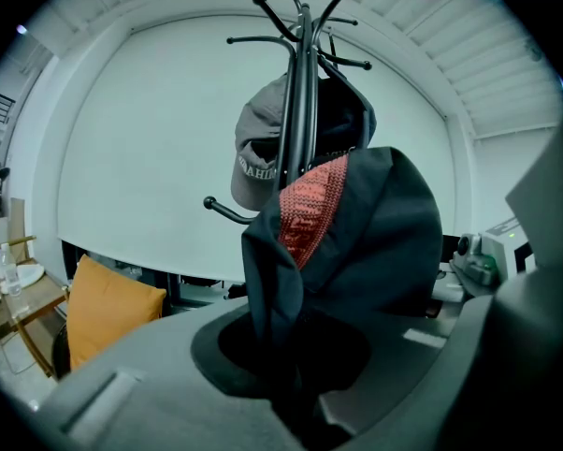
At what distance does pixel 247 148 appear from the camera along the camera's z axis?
18.8 cm

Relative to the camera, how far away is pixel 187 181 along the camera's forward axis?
47.8cm

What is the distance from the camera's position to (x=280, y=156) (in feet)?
0.582

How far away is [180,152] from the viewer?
461 millimetres

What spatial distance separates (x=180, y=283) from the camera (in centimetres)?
78.8

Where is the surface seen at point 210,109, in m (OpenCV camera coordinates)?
(-0.302, -0.504, 0.470)

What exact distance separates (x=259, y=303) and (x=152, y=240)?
64.4cm

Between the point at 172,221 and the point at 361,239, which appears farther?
the point at 172,221

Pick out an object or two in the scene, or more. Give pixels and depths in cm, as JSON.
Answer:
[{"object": "grey cap", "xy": [257, 160], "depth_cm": 19.7}]

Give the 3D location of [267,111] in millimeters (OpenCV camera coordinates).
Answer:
(-21, -185, 192)

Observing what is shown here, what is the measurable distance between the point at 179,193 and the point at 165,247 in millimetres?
230

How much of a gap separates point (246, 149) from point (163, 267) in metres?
0.602

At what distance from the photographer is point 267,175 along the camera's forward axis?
0.218m

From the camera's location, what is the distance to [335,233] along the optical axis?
3.72 inches

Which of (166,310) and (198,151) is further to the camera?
(166,310)

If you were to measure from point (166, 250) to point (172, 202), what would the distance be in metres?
0.198

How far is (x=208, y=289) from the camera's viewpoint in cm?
98.2

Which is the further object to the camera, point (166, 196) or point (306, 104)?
point (166, 196)
